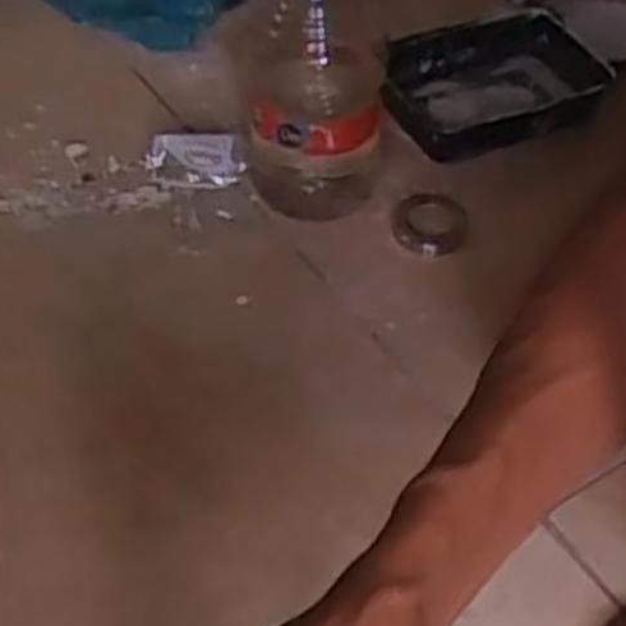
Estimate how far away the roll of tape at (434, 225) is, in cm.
71.9
